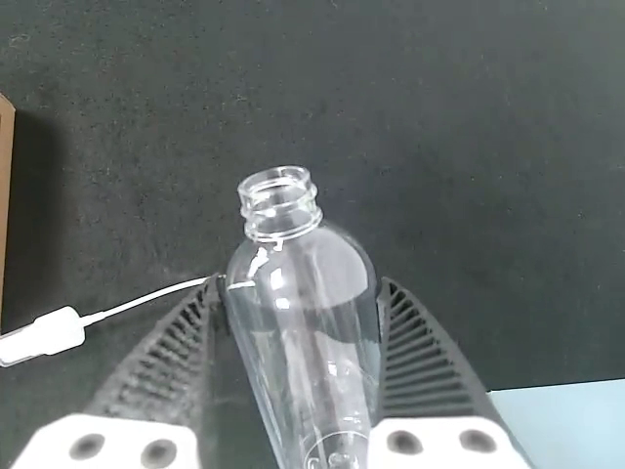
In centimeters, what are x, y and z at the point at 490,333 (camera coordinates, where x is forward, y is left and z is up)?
(27.1, -11.2, -6.2)

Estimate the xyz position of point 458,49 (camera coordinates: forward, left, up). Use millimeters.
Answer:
(316, -108, 129)

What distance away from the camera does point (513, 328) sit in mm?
272

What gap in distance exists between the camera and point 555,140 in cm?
30.2

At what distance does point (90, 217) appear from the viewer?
0.907 ft

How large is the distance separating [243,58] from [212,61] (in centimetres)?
2.2

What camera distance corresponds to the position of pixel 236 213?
0.28 m

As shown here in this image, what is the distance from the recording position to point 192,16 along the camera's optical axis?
31.5 centimetres

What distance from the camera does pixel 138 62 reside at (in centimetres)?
30.4

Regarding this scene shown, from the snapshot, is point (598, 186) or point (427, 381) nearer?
point (427, 381)

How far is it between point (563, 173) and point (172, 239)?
0.26m

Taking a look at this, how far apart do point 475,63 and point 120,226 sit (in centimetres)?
26.3

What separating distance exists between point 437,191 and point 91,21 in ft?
0.87

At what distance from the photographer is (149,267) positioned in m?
0.27

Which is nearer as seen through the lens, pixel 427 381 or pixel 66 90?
pixel 427 381

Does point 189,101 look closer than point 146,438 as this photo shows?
No

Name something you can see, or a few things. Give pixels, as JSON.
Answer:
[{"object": "uncapped bottle", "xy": [284, 205]}]

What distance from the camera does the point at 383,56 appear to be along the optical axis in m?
0.31
